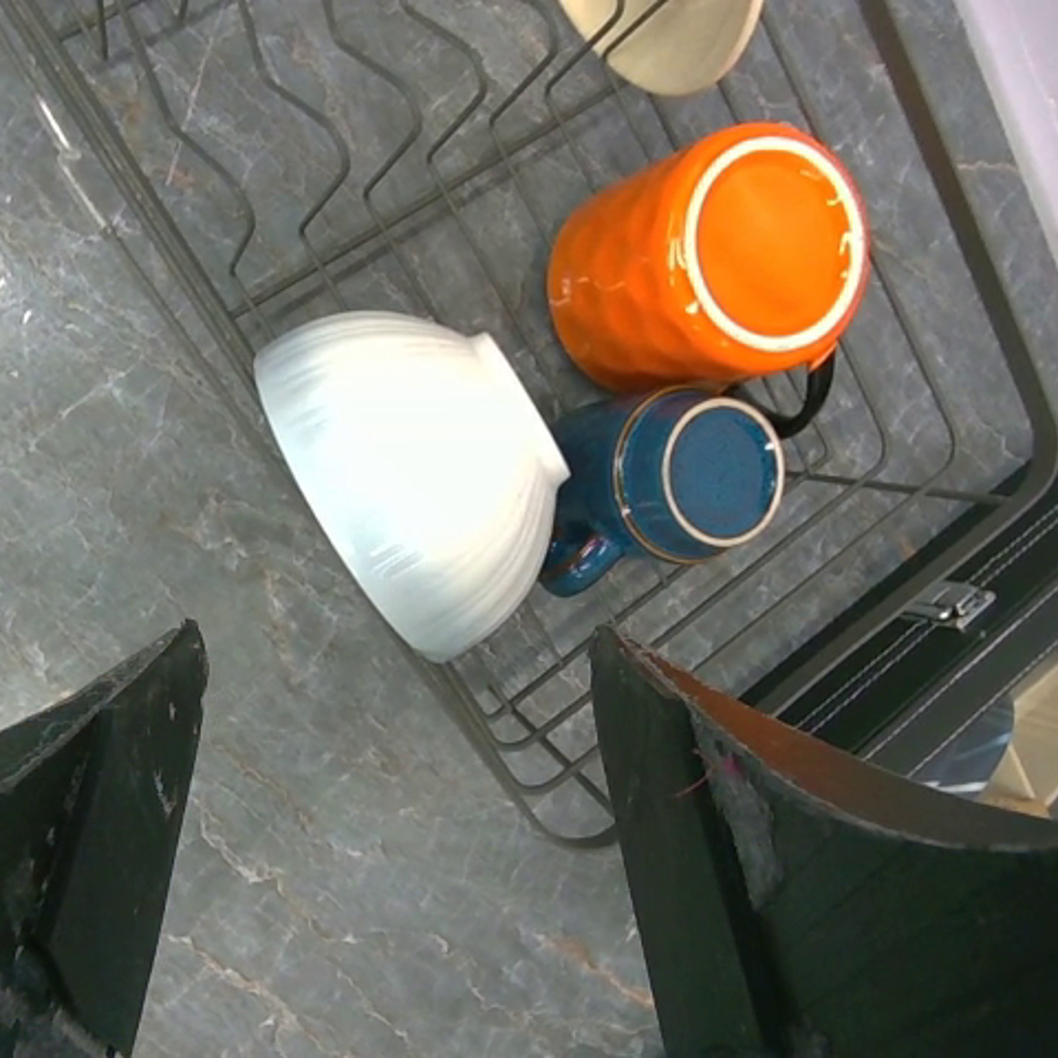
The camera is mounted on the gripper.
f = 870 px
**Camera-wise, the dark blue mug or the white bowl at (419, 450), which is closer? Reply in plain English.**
In this photo, of the dark blue mug and the white bowl at (419, 450), the one closer to the camera is the white bowl.

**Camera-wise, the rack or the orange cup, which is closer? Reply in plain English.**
In this photo, of the rack and the orange cup, the one closer to the camera is the orange cup.

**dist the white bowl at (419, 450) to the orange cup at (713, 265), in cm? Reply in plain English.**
Measured in 3D, the distance from the white bowl at (419, 450) to the orange cup at (713, 265) is 12.4 cm.

